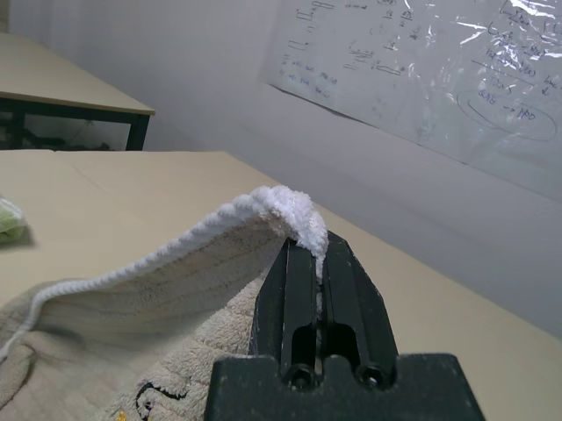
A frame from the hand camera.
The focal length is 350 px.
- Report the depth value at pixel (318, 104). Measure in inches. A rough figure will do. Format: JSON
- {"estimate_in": 53}
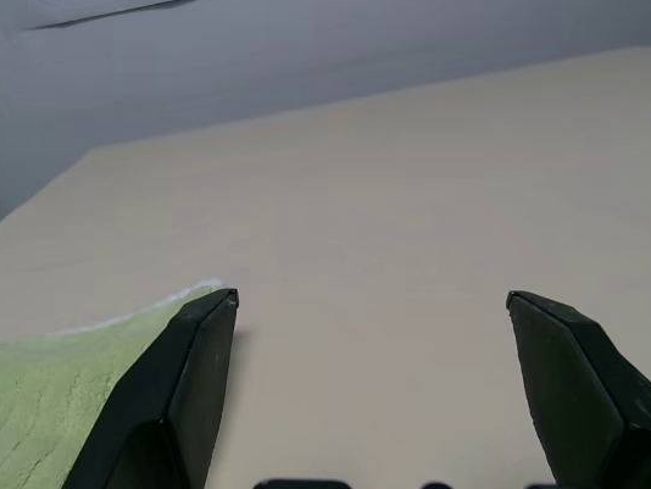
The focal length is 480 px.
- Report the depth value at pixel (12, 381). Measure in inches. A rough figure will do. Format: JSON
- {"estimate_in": 9}
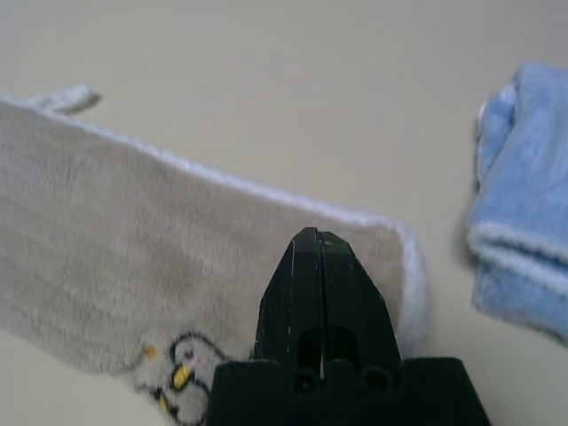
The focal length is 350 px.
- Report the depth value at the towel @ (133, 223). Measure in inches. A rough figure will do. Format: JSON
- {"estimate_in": 7}
